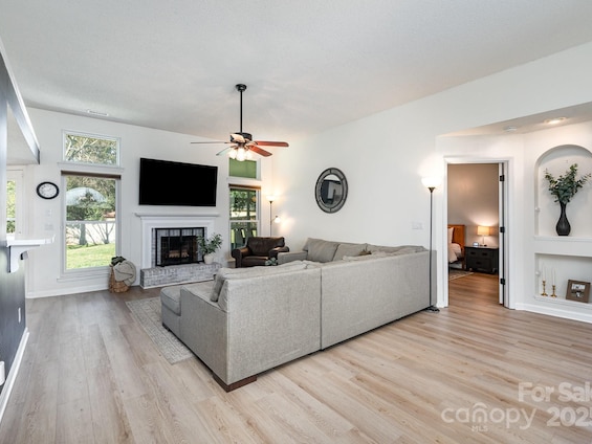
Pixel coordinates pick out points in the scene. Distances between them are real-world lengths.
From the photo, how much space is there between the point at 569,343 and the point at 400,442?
260cm

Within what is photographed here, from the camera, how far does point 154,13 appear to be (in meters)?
2.61

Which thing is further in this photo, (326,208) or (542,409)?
(326,208)

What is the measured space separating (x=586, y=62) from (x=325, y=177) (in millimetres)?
3976

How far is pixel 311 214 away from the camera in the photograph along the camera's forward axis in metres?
6.59

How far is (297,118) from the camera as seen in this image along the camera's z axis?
542cm

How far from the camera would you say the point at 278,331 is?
8.32 feet

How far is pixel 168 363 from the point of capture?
2692 mm

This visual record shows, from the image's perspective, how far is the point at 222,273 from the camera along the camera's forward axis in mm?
2455

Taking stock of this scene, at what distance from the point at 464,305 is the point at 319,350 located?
2.76m

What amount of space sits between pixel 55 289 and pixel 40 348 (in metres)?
2.54

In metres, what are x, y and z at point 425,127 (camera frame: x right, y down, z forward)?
(1.95, -1.43, 4.54)

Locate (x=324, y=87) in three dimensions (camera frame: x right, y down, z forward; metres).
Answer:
(0.39, -1.86, 4.13)

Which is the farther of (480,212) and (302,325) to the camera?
(480,212)

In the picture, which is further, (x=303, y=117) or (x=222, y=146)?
(x=222, y=146)

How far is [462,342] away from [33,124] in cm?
689

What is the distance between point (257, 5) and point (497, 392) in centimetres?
365

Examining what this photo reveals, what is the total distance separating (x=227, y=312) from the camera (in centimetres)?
224

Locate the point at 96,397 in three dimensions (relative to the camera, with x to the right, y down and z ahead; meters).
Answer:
(-1.47, 1.30, 2.18)

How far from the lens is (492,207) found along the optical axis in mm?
6913

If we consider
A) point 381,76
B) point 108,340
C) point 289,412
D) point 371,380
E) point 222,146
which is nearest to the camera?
point 289,412

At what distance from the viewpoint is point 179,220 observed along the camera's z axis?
623 centimetres

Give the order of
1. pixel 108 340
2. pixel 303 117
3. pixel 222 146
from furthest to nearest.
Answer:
pixel 222 146 → pixel 303 117 → pixel 108 340
